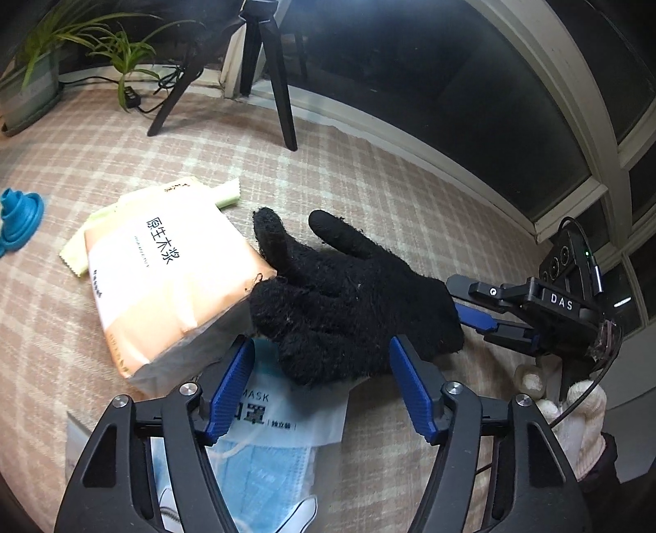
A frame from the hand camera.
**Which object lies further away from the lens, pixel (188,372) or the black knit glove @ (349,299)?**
The black knit glove @ (349,299) is farther.

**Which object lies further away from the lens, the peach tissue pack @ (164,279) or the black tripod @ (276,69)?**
The black tripod is farther.

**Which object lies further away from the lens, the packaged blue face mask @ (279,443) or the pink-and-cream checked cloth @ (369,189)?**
The pink-and-cream checked cloth is farther.

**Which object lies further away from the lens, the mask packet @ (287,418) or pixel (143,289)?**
The mask packet @ (287,418) is farther.

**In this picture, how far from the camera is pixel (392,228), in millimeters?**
Around 270 mm.

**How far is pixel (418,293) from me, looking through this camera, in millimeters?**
The depth is 190 mm.

